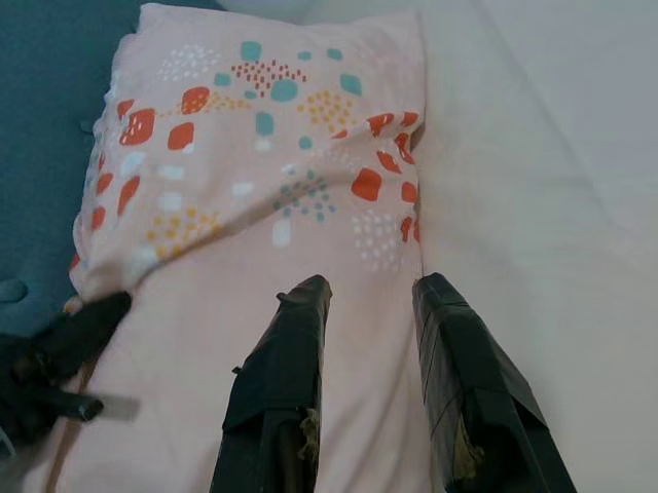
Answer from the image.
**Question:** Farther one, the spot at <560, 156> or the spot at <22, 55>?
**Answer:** the spot at <22, 55>

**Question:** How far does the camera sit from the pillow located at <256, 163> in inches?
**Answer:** 14.0 in

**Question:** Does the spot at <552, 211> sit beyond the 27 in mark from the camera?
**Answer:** no

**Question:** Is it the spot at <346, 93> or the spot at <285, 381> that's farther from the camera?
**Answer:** the spot at <346, 93>

